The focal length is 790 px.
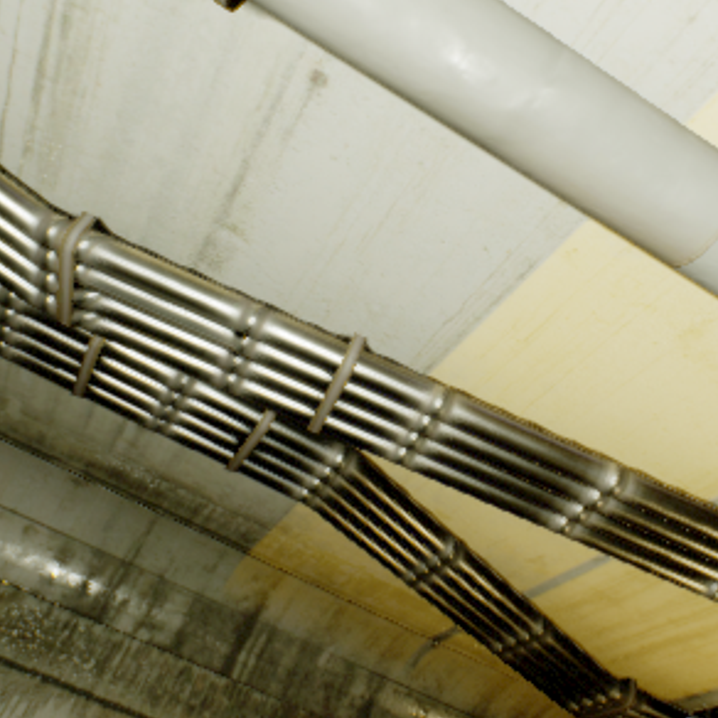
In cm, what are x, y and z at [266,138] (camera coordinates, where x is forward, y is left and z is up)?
(196, 22, 56)

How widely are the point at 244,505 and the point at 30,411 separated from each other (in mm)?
954

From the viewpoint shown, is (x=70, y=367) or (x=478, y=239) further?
(x=70, y=367)

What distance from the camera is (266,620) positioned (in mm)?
4172

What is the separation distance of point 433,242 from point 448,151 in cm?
30

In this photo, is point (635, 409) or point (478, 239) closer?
point (478, 239)

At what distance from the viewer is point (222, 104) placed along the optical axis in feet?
6.31

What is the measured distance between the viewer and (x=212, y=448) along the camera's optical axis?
3056 mm

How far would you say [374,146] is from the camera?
6.13 ft

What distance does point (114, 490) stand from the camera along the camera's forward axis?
387cm

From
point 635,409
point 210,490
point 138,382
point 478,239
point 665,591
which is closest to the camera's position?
point 478,239

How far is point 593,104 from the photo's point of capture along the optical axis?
1353 millimetres

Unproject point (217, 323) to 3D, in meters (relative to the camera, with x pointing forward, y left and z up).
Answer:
(2.41, 0.40, 0.12)

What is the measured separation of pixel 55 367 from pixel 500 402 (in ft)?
5.12

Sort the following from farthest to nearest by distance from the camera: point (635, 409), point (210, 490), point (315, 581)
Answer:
1. point (315, 581)
2. point (210, 490)
3. point (635, 409)

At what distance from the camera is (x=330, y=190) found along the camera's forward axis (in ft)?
6.64

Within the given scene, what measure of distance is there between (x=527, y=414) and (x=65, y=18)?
5.50ft

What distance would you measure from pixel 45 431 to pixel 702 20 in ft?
10.2

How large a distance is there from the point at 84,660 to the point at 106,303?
6.95ft

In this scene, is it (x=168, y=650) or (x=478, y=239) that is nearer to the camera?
(x=478, y=239)

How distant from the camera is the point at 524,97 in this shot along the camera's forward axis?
134cm

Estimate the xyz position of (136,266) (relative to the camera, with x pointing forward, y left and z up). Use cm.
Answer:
(231, 61, 28)

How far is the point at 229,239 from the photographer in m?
2.30
